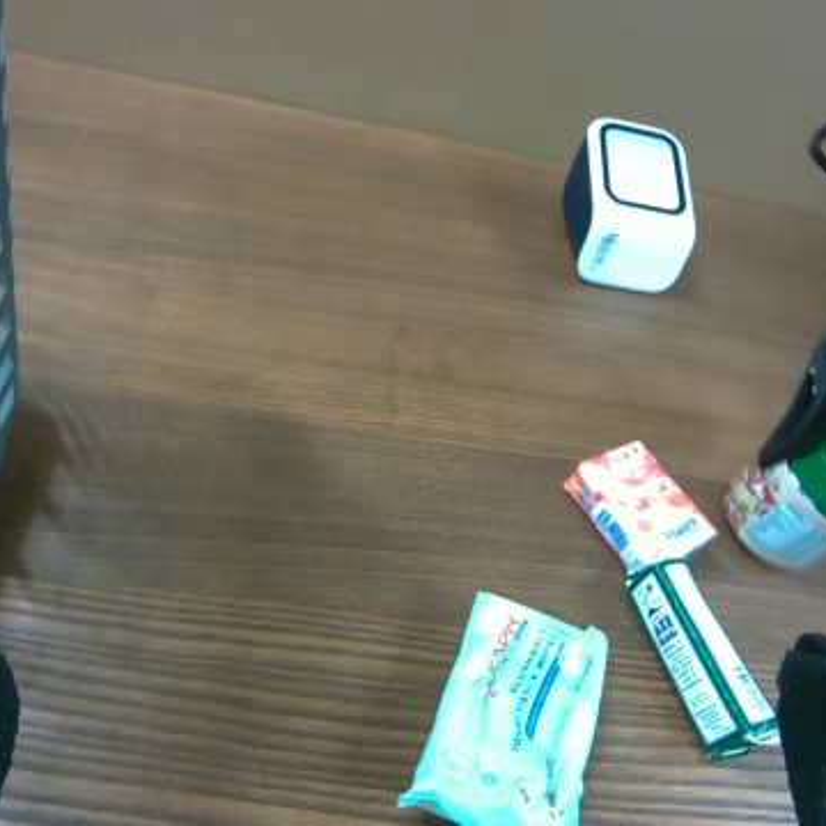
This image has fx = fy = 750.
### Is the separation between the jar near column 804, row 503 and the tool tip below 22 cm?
nope

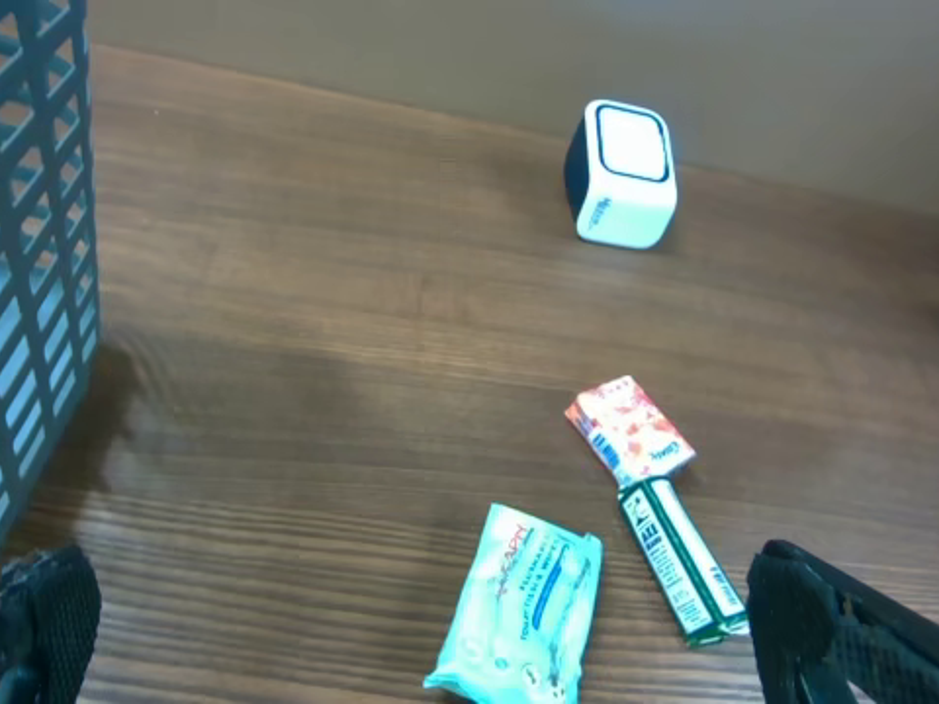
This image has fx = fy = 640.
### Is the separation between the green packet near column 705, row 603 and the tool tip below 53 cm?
yep

